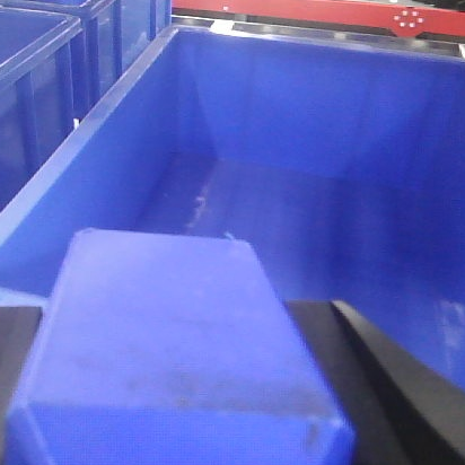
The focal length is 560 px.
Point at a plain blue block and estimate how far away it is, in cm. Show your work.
Location: (170, 368)
Opposite edges: (29, 353), (308, 353)
Apparent size = 308 − 29 = 279 px
True size ≈ 3.7 cm
Depth = focal length × true size / apparent size = 560 × 3.7 / 279 = 7.4 cm
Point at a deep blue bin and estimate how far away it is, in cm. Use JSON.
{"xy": [363, 165], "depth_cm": 66.1}
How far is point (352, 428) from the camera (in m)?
0.070
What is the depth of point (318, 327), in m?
0.098
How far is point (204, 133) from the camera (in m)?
0.731
